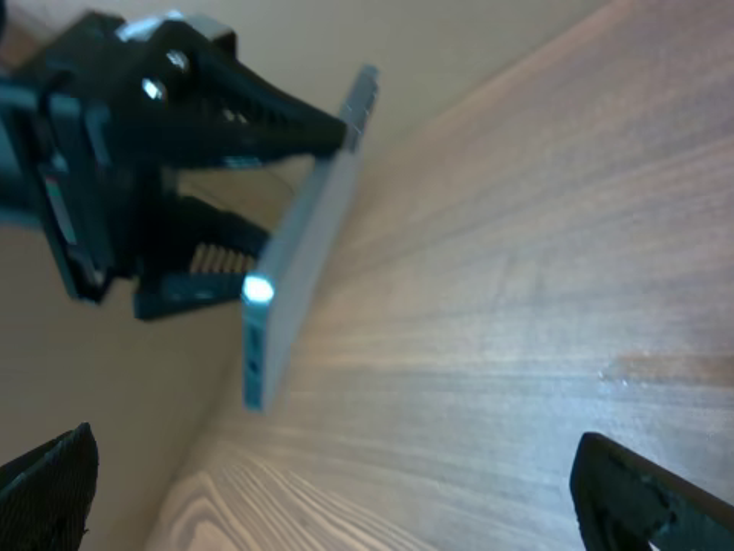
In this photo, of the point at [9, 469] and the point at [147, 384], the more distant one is the point at [147, 384].
